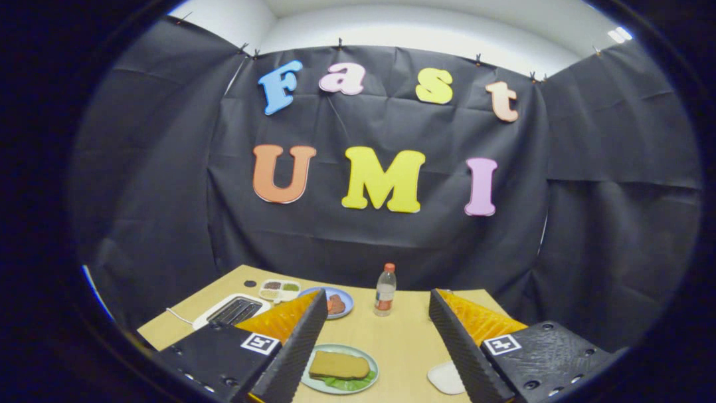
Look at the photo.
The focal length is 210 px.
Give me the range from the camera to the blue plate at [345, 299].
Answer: 701 millimetres.
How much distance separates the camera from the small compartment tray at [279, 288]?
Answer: 729 millimetres.
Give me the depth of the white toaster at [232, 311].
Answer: 364 millimetres.
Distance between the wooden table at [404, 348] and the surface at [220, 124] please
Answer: 1390 millimetres.
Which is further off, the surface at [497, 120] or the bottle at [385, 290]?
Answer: The surface at [497, 120].
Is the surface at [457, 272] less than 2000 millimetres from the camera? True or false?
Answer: True.
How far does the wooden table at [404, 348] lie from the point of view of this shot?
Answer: 444 millimetres.
